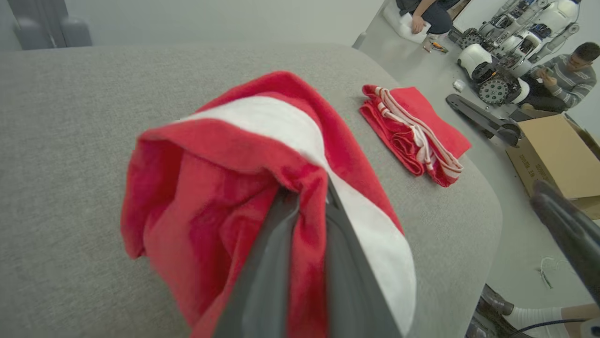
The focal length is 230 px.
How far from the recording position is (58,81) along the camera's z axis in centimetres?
19.4

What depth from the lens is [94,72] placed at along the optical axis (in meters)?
0.215

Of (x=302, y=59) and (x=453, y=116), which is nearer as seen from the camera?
(x=302, y=59)

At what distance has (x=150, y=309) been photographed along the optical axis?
0.135 m

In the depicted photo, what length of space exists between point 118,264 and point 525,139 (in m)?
1.940

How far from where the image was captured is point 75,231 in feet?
0.457

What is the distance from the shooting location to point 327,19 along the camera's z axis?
0.787m

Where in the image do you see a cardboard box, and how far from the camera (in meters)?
(553, 154), 1.162 meters

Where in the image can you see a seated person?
(567, 80)

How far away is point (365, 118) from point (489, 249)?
0.269 m

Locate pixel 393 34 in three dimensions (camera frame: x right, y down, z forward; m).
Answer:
(0.818, -1.115, 1.989)

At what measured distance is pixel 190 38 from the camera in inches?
22.44

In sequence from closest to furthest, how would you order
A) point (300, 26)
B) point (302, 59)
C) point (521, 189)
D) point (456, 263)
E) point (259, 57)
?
point (456, 263) < point (259, 57) < point (302, 59) < point (300, 26) < point (521, 189)

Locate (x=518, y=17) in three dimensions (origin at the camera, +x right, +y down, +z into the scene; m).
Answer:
(2.418, -1.595, 2.382)

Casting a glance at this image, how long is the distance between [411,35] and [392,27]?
0.609 ft

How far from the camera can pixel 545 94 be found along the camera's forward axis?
2.051m

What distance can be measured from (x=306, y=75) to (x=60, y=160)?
0.302 metres

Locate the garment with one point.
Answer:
(225, 188)

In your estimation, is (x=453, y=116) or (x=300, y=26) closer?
(x=300, y=26)

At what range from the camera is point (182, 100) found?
9.13 inches
